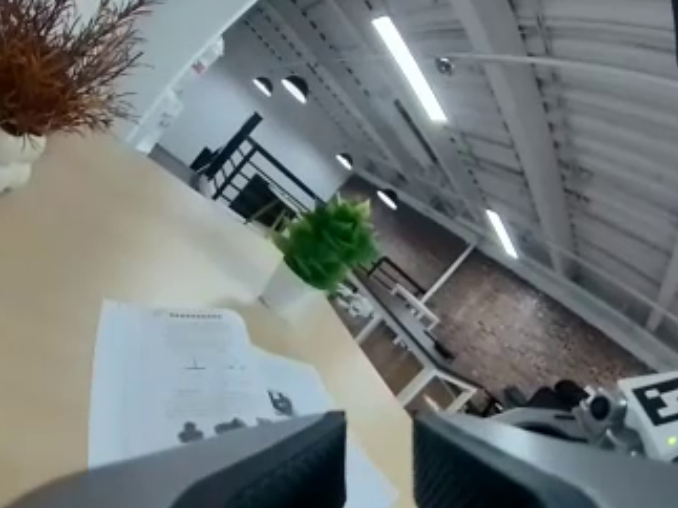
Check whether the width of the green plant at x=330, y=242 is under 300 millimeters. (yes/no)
Yes
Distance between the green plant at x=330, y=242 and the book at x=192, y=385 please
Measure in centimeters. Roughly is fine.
38
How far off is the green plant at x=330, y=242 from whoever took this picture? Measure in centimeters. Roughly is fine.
60
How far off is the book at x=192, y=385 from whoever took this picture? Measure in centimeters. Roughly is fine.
26
